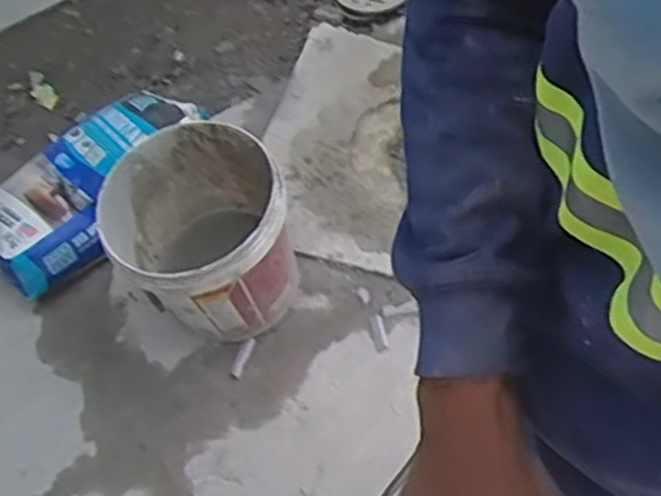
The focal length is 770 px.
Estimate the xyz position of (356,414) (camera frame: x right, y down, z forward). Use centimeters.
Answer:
(4.4, 28.3, 131.4)

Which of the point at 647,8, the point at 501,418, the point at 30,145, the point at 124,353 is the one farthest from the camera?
the point at 30,145

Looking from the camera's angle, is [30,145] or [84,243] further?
[30,145]

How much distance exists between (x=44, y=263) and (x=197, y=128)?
1.292 ft

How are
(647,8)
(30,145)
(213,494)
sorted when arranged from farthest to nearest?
(30,145)
(213,494)
(647,8)

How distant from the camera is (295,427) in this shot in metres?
1.326

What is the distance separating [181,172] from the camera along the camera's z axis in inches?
53.24

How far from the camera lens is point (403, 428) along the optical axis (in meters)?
1.284

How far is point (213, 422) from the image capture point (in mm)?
1333

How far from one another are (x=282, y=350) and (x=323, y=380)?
0.097 meters

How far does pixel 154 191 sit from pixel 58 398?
40.6 centimetres

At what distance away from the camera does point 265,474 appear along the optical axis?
4.199 feet

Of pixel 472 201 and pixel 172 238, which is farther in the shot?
pixel 172 238

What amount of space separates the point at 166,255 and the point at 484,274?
3.642 ft

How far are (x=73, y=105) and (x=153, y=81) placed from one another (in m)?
0.190

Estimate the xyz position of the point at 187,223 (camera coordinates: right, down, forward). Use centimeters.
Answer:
(-26.6, -4.5, 141.8)

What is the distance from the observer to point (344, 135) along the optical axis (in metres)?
1.611

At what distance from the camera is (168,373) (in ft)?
4.525

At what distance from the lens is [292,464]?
1.281 meters

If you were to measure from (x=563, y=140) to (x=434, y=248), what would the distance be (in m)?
0.081

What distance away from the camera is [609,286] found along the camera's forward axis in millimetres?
313

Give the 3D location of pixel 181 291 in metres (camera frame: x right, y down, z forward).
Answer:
(-0.223, 0.066, 1.149)

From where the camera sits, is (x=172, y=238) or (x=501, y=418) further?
(x=172, y=238)
